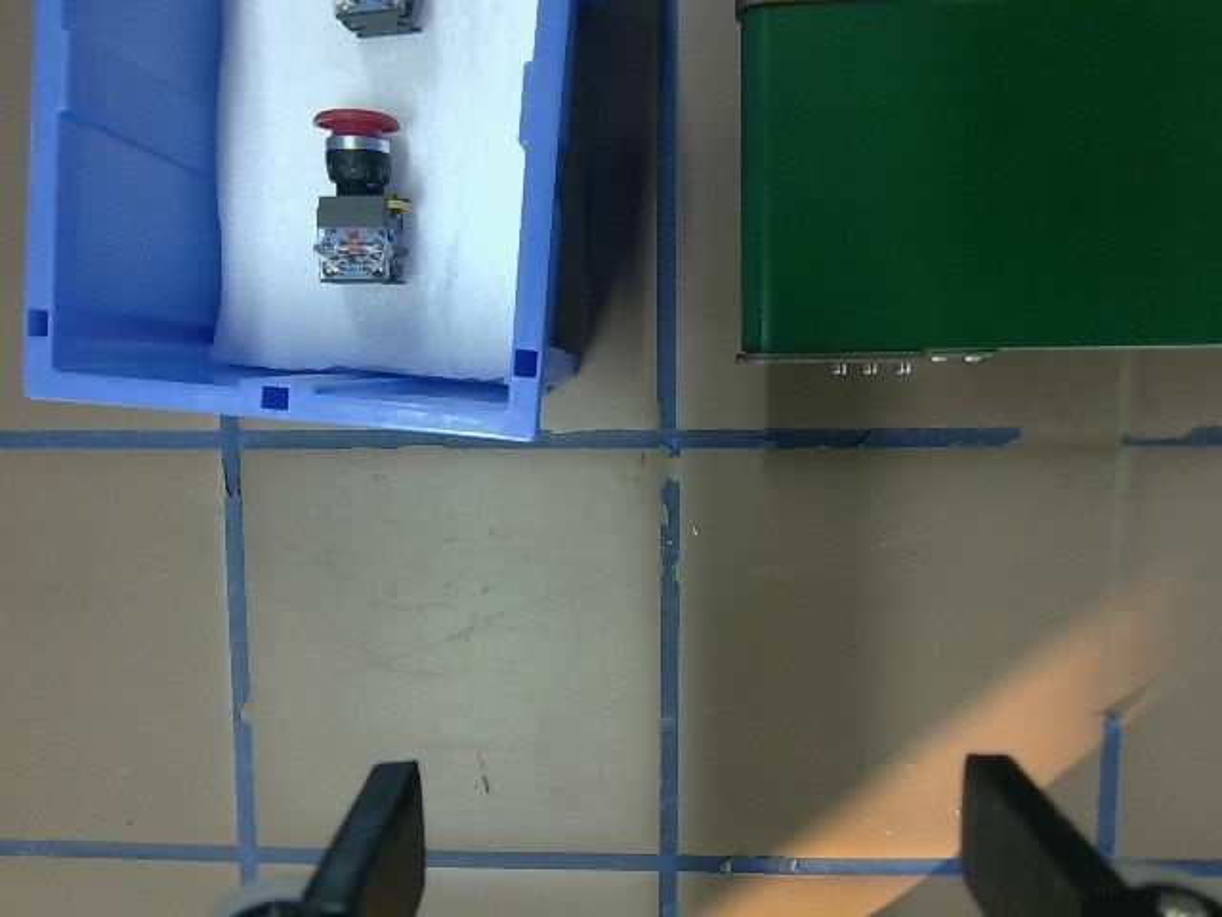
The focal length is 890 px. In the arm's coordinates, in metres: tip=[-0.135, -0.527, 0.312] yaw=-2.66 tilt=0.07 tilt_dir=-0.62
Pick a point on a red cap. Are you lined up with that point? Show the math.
Red cap: pixel (346, 123)
Spot straight below the gripper: (662, 536)
Gap right in the image: about -0.140 m
Gap up in the image: about 0.202 m
Image right, in the arm's axes = (cos(yaw), sin(yaw)) = (cos(-2.66), sin(-2.66)) = (-0.886, -0.463)
Image up, in the arm's axes = (-sin(yaw), cos(yaw)) = (0.463, -0.886)
Move = gap right * image right + gap up * image up = -0.140 * (-0.886, -0.463) + 0.202 * (0.463, -0.886) = (0.218, -0.114) m
New position = tip + move = (-0.135, -0.527) + (0.218, -0.114) = (0.083, -0.641) m
Length of the move = sqrt(0.218^2 + (-0.114)^2) = 0.246 m
Lined up (within 0.02 m)? 0.246 >= 0.02, so no
